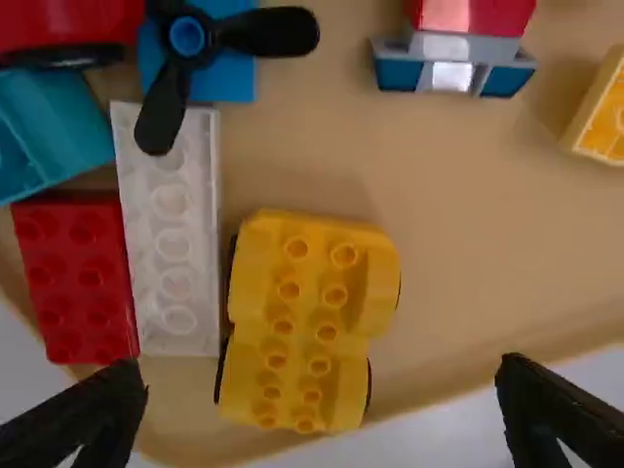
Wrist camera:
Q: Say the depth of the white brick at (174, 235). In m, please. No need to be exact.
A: About 0.14 metres from the camera.
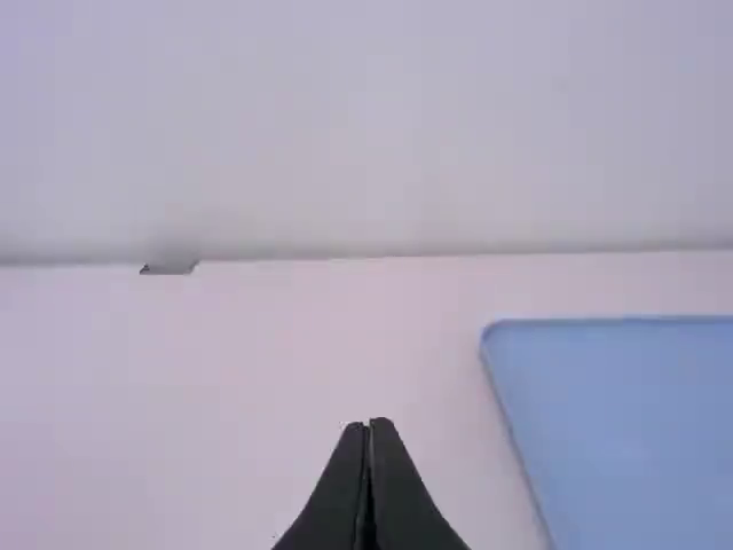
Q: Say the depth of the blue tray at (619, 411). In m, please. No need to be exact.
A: About 0.35 metres from the camera.
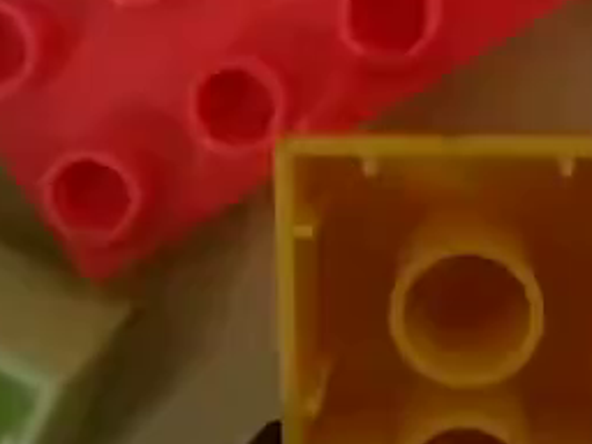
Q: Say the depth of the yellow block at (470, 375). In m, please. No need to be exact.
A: About 0.08 metres from the camera.
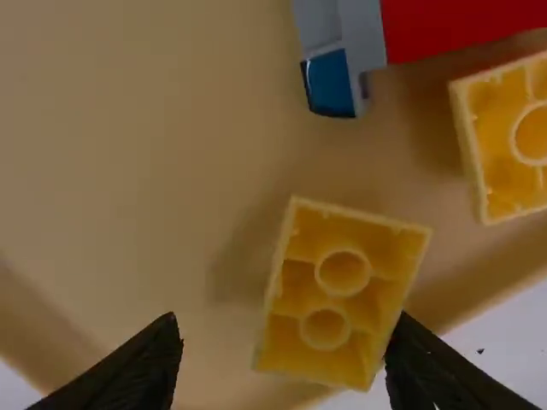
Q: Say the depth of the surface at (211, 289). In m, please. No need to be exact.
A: About 0.11 metres from the camera.
